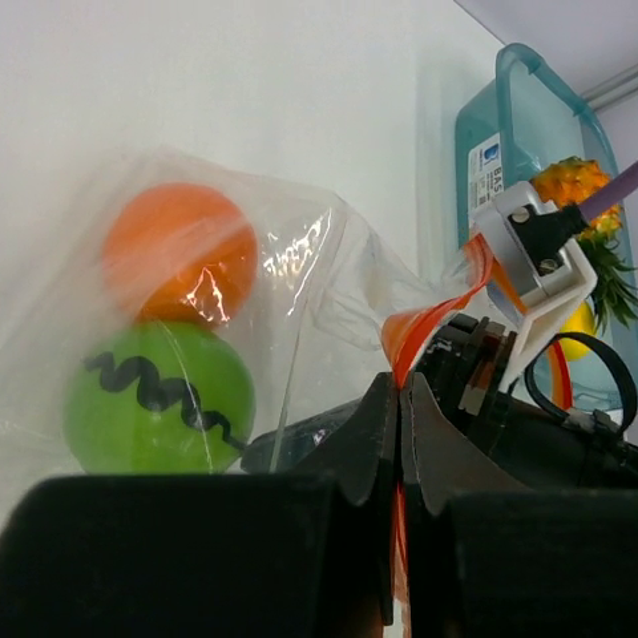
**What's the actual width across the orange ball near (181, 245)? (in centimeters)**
8.7cm

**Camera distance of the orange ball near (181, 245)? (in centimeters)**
30.1cm

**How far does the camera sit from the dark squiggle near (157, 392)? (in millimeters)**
247mm

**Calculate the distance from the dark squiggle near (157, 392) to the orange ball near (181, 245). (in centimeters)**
9.6cm

